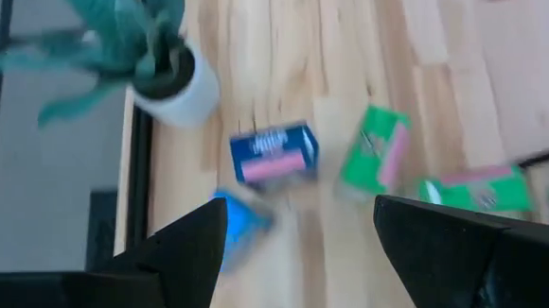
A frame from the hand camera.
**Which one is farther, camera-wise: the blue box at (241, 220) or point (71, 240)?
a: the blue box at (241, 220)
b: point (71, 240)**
b

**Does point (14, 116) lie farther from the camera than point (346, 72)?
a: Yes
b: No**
a

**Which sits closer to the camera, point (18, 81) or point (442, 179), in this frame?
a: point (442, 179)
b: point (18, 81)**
a

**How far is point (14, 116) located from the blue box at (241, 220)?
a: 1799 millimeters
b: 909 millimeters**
a

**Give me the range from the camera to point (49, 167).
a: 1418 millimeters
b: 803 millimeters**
a

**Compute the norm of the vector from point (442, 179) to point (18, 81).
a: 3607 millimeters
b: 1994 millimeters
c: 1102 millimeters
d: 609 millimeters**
b

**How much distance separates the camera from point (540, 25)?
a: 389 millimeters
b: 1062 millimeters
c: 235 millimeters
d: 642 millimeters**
a

